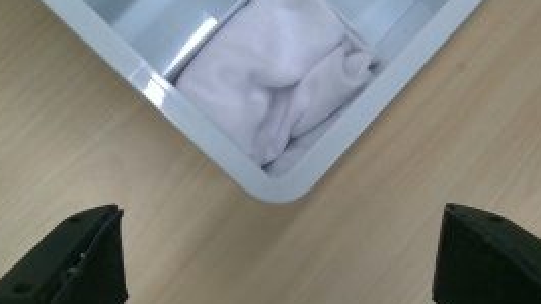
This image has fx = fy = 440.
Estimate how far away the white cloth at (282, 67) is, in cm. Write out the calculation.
True size ≈ 5.5 cm
Endpoints: (231, 19), (330, 112)
Size in the image = √((330 - 231)² + (112 - 19)²) = 136 px
Depth = focal length × true size / size in the image = 440 × 5.5 / 136 = 17.8 cm
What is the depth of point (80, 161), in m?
0.218
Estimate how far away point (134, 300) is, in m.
0.221
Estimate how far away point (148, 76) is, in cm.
14.4
